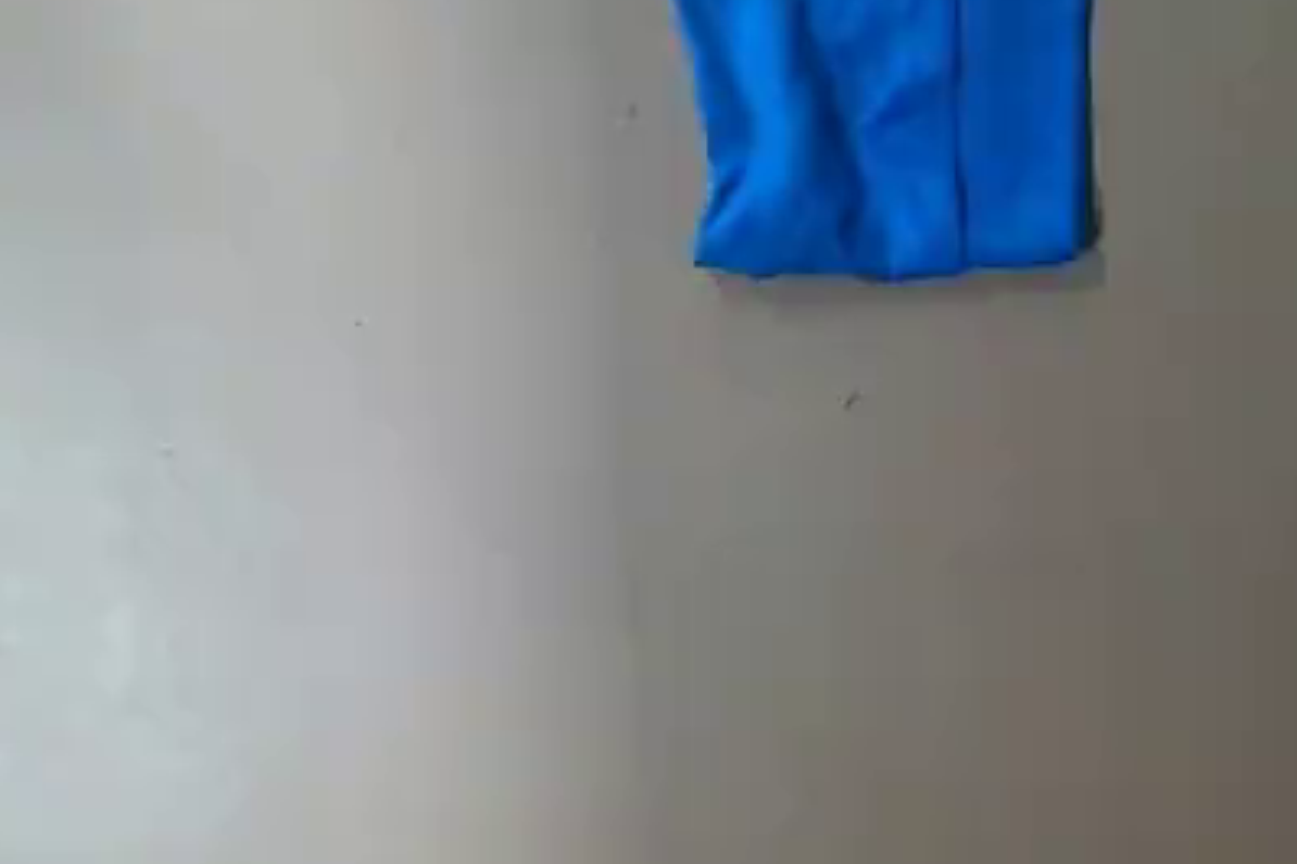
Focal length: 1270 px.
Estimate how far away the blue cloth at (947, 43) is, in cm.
53.6
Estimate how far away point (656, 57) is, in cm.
54.0
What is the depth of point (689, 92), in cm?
54.4
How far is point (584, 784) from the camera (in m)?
0.620
